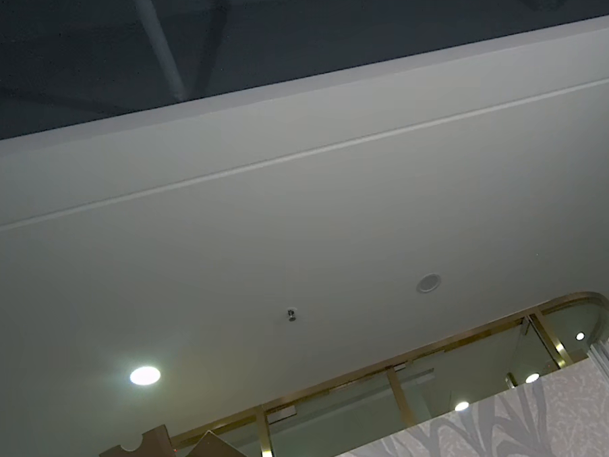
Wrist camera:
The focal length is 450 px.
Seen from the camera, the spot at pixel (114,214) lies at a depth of 170 cm.
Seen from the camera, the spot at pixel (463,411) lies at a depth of 73 cm.
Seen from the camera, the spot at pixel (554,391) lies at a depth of 71 cm.
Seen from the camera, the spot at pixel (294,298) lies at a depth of 212 cm.
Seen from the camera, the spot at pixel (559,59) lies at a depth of 162 cm.
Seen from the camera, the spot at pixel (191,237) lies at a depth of 180 cm.
